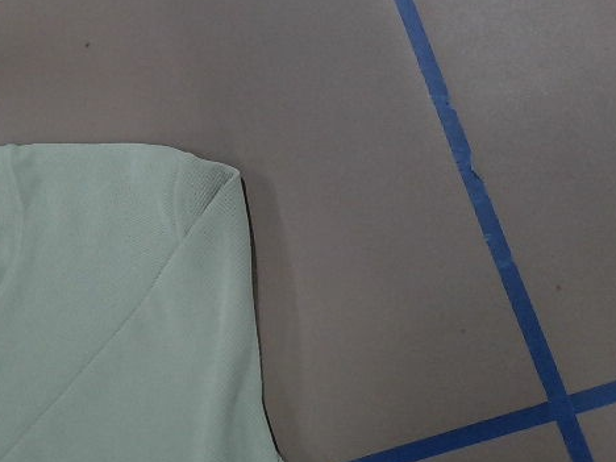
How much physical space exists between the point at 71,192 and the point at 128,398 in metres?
0.15

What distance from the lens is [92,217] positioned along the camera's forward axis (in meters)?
0.42

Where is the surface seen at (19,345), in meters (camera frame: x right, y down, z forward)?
(-0.198, 0.079, 0.430)

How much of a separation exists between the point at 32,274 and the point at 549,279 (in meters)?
0.34

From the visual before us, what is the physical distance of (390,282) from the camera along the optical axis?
34.4 centimetres

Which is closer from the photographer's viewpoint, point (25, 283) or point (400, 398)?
point (400, 398)

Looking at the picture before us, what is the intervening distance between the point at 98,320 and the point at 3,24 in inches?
9.54

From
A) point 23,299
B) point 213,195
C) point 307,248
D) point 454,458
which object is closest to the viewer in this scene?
point 454,458

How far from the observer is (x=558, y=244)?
314 millimetres

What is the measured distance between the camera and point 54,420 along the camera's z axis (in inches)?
16.22

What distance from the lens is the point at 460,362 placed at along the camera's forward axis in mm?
326

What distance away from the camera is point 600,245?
0.31 meters

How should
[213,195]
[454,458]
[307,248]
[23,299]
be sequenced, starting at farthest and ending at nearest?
[23,299] > [213,195] > [307,248] > [454,458]

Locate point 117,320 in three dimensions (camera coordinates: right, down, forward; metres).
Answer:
(-0.123, 0.058, 0.404)

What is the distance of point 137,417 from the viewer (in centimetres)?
39.0

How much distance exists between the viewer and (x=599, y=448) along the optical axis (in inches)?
11.69

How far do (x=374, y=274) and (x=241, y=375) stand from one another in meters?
0.10

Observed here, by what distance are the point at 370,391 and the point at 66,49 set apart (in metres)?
0.32

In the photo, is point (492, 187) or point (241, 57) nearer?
point (492, 187)

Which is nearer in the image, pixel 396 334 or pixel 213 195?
pixel 396 334

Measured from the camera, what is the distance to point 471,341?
1.065 feet

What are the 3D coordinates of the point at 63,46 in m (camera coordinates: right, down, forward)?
(-0.176, -0.133, 0.449)

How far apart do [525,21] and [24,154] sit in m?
0.35
